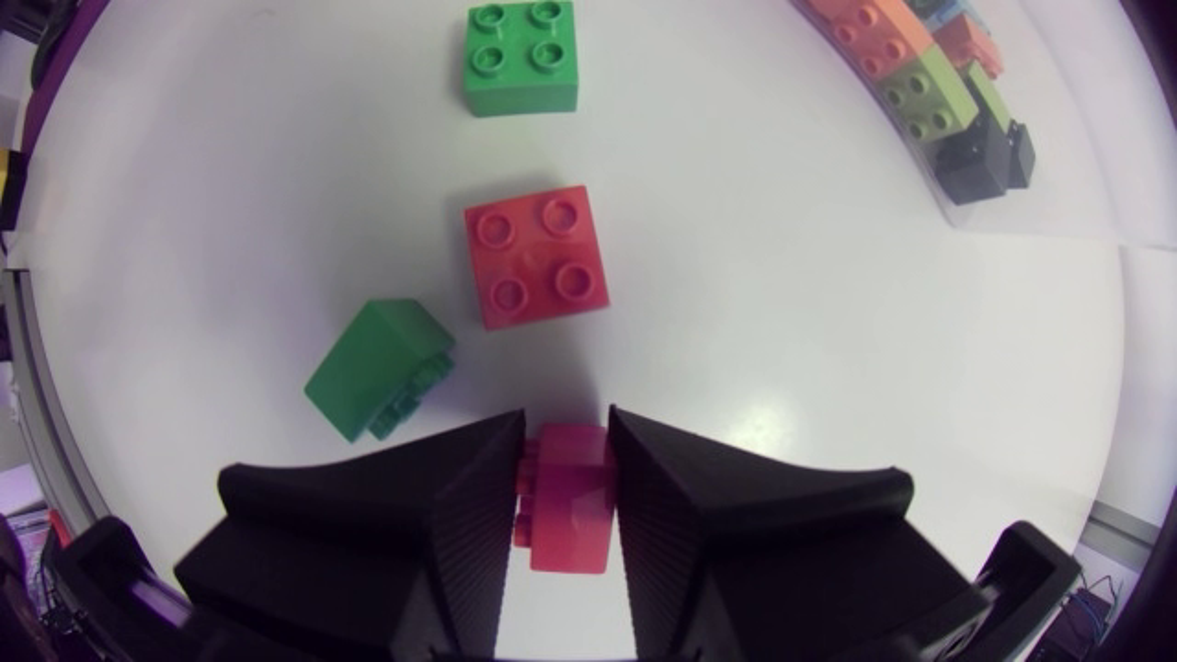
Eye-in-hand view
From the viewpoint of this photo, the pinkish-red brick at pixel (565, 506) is 8.8 cm away.
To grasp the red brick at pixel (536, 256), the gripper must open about 3.1 cm.
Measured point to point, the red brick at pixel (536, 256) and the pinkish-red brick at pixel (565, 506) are 6.0 cm apart.
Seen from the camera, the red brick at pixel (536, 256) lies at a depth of 10.1 cm.
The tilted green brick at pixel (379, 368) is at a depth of 9.0 cm.
